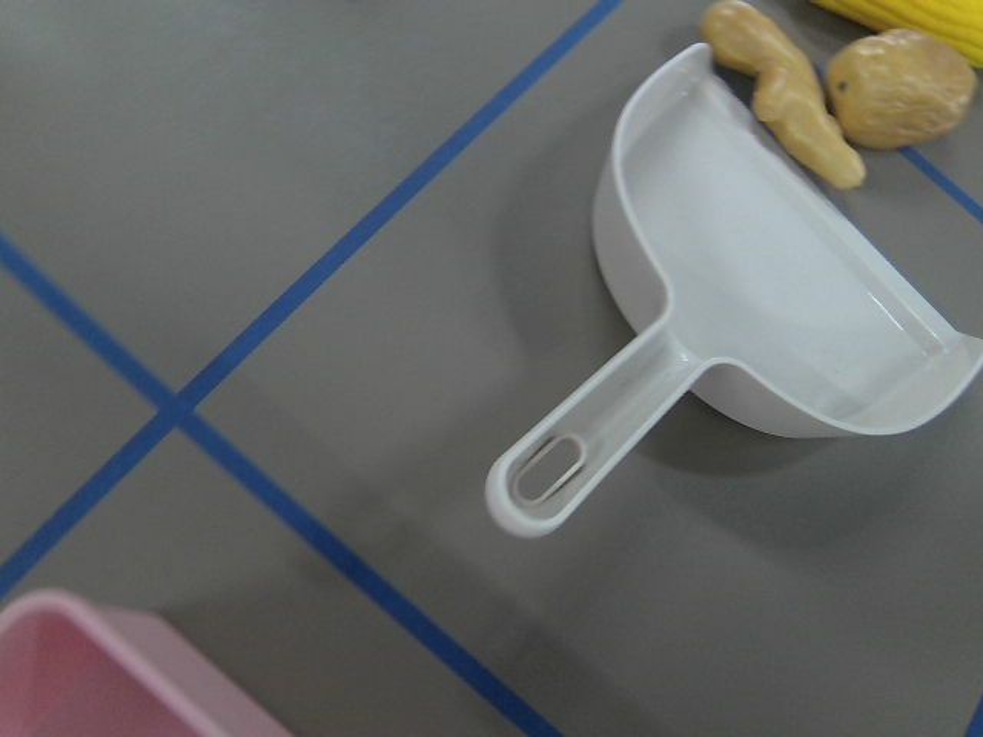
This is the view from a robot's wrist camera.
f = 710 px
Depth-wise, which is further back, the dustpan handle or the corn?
The farther one is the corn.

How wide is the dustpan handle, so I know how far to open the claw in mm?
I'd say 33 millimeters.

